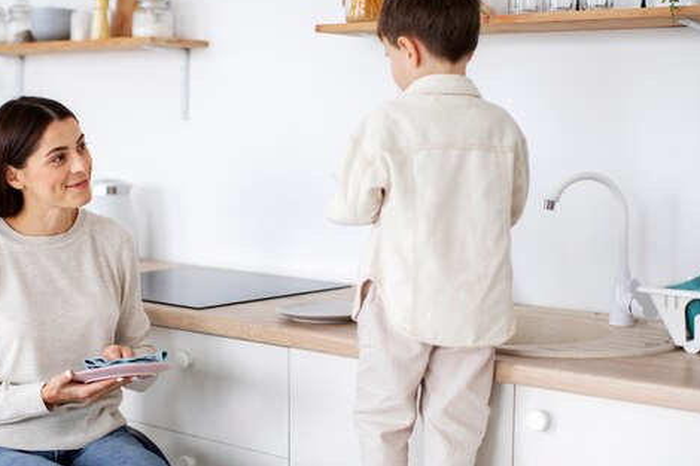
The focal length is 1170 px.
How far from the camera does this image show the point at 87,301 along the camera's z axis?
7.12 feet

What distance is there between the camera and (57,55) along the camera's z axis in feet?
11.3

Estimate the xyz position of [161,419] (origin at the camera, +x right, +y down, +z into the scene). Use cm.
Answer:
(-40, 40, 248)

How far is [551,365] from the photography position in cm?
191

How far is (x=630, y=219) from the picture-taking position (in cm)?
240

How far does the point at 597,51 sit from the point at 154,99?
4.32ft

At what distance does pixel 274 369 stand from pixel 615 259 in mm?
736

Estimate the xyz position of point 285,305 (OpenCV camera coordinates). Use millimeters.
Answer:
(-132, 149, 2385)

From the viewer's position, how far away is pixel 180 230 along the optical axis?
319 cm

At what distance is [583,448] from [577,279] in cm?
65

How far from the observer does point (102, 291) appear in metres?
2.20

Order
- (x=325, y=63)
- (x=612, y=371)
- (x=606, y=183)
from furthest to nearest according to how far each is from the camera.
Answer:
1. (x=325, y=63)
2. (x=606, y=183)
3. (x=612, y=371)

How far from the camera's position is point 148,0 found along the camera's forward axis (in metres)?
2.99

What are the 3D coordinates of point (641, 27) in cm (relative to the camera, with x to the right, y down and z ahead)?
(57, -40, 232)

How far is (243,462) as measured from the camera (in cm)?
234

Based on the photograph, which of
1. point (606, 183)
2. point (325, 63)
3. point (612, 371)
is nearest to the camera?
point (612, 371)

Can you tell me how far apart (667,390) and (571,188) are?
0.77 meters

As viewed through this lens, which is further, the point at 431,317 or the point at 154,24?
the point at 154,24

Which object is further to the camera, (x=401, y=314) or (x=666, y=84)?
(x=666, y=84)

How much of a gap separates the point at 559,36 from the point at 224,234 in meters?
1.09

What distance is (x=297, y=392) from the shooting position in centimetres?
223

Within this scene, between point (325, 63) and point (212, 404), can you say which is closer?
point (212, 404)

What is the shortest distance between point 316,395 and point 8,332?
58 cm
